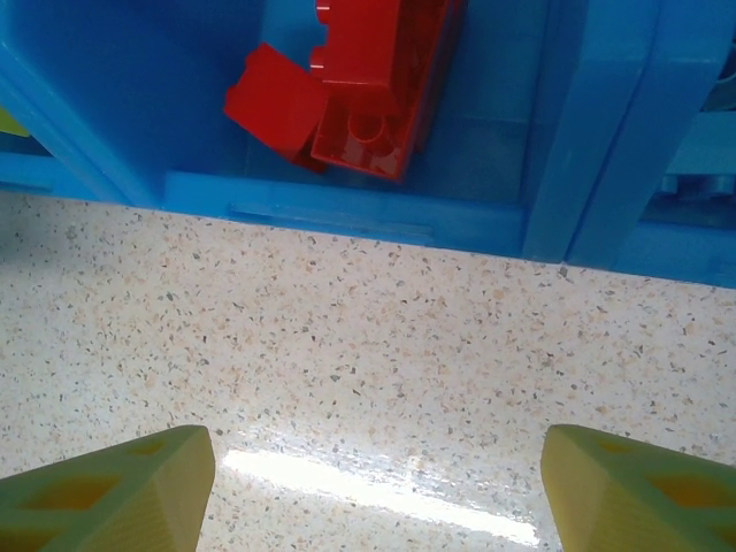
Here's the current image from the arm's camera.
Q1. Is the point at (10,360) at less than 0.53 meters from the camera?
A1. yes

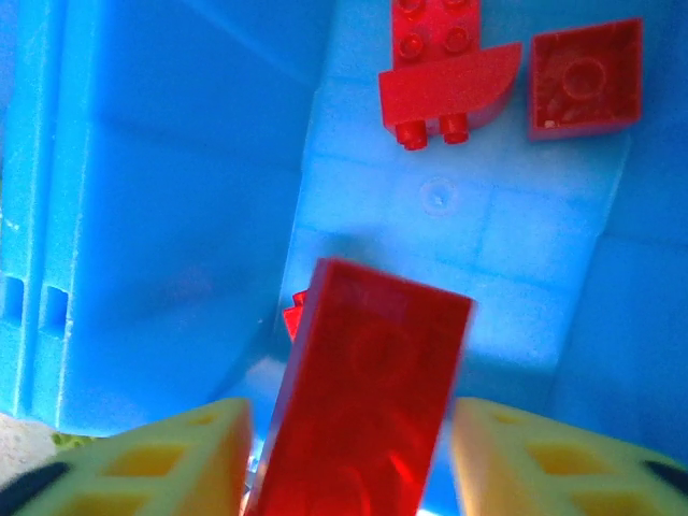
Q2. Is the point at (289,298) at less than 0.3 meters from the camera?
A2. yes

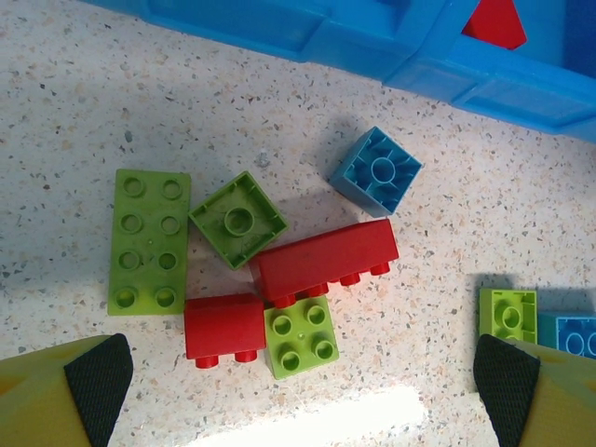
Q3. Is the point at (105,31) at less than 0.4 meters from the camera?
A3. yes

